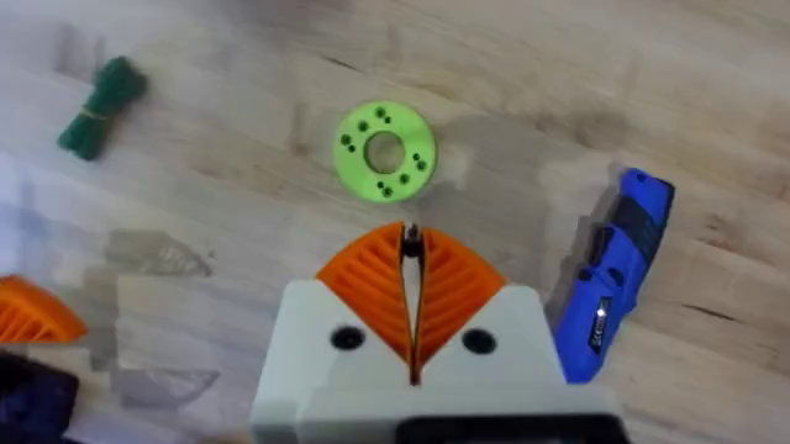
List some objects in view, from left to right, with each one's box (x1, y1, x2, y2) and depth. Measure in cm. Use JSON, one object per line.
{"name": "orange plastic part", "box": [0, 275, 86, 343], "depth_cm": 27.4}
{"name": "black plastic part", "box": [0, 352, 79, 438], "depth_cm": 44.4}
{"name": "green string bundle", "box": [58, 57, 147, 160], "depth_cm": 40.3}
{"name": "black plastic part", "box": [331, 326, 365, 352], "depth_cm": 11.1}
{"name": "lime green ring", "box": [333, 101, 437, 202], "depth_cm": 39.1}
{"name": "black plastic part", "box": [462, 328, 496, 355], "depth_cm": 10.7}
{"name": "blue utility knife", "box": [554, 169, 675, 384], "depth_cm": 38.1}
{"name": "black plastic part", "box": [588, 227, 615, 266], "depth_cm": 39.2}
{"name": "black plastic part", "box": [588, 297, 612, 354], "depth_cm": 38.7}
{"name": "black plastic part", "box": [611, 196, 664, 265], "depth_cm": 38.2}

